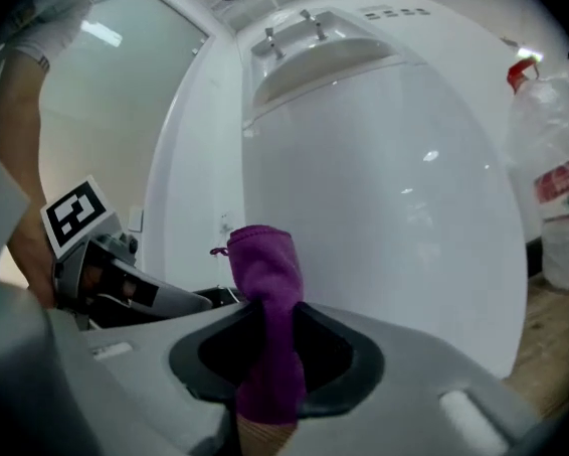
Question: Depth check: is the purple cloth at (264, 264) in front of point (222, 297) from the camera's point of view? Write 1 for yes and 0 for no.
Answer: 1

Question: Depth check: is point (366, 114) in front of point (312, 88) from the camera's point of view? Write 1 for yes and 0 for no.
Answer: 1

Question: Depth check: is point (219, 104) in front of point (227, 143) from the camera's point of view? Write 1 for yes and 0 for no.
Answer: 0

